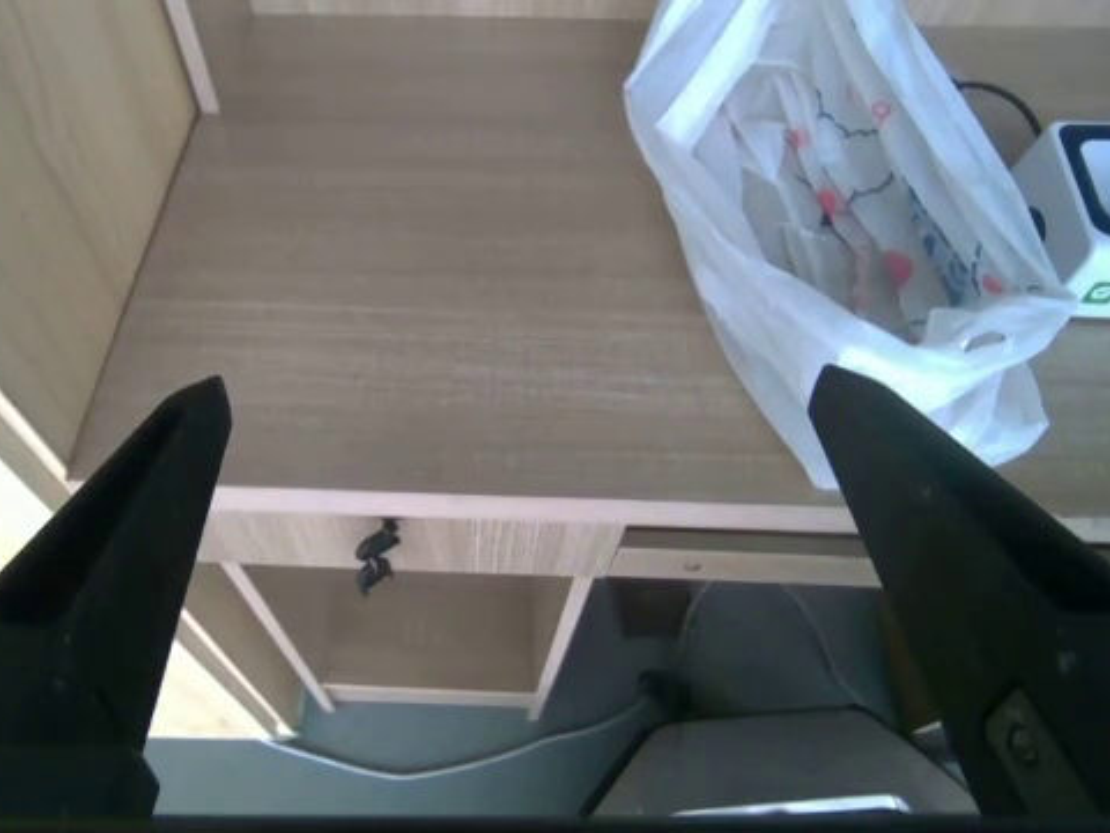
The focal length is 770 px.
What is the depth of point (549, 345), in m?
0.470
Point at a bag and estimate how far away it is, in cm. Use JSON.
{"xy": [866, 253], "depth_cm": 50.1}
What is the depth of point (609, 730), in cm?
102.9
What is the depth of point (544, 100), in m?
0.608
